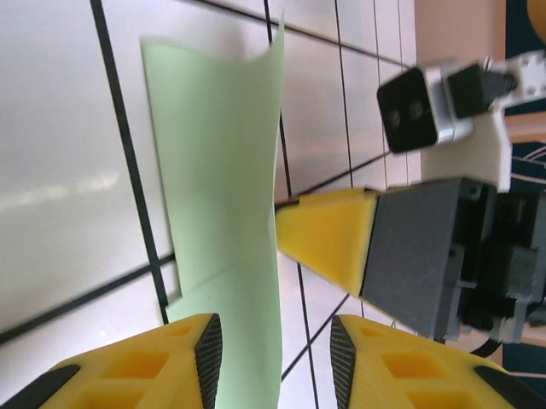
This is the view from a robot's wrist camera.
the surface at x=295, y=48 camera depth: 0.206 metres
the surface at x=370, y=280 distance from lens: 0.118 metres
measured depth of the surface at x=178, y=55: 0.133 metres
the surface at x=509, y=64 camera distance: 0.154 metres
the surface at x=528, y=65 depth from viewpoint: 0.151 metres
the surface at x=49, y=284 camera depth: 0.096 metres
